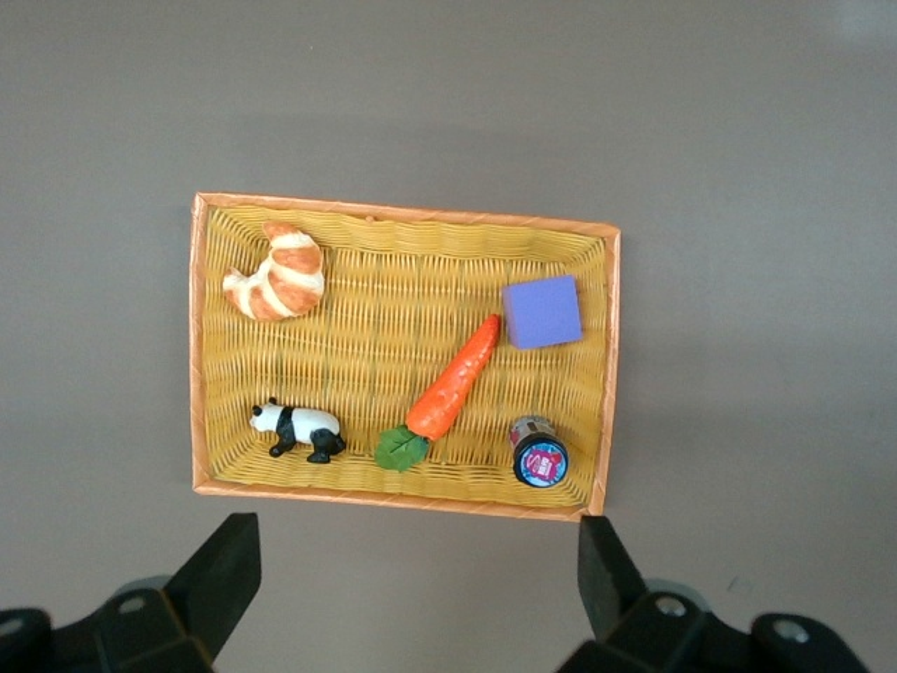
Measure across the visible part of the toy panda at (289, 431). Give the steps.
Actual span ≈ 9.6 cm
Edges: (250, 420), (343, 447)
Apparent span = √((343 − 250)² + (447 − 420)²) = 97 px
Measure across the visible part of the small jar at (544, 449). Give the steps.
Actual span ≈ 4.6 cm
Edges: (513, 454), (565, 447)
Apparent span = √((565 − 513)² + (454 − 447)²) = 52 px
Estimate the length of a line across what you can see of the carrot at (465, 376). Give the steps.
Actual span ≈ 12.5 cm
Edges: (417, 434), (498, 337)
Apparent span = √((498 − 417)² + (434 − 337)²) = 126 px
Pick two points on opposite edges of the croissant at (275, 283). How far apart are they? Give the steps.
Actual span ≈ 9.6 cm
Edges: (251, 317), (310, 237)
Apparent span = √((310 − 251)² + (317 − 237)²) = 99 px
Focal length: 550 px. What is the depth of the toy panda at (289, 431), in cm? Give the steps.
Depth = focal length × actual span / apparent span = 550 × 9.6 / 97 = 54.4 cm
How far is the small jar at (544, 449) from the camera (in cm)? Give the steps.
Depth = focal length × actual span / apparent span = 550 × 4.6 / 52 = 48.7 cm
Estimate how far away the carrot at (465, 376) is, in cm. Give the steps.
Depth = focal length × actual span / apparent span = 550 × 12.5 / 126 = 54.6 cm
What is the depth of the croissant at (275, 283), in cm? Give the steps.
Depth = focal length × actual span / apparent span = 550 × 9.6 / 99 = 53.3 cm
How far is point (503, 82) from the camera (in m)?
0.547
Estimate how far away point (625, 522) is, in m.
0.588
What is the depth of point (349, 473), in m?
0.543
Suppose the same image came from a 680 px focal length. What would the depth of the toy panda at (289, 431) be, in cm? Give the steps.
Depth = focal length × actual span / apparent span = 680 × 9.6 / 97 = 67.3 cm
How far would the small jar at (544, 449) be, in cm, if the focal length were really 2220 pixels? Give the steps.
Depth = focal length × actual span / apparent span = 2220 × 4.6 / 52 = 196.4 cm
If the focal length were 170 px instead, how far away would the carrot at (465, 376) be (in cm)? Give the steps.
Depth = focal length × actual span / apparent span = 170 × 12.5 / 126 = 16.9 cm
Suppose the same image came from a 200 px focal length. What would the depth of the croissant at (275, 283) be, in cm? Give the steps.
Depth = focal length × actual span / apparent span = 200 × 9.6 / 99 = 19.4 cm
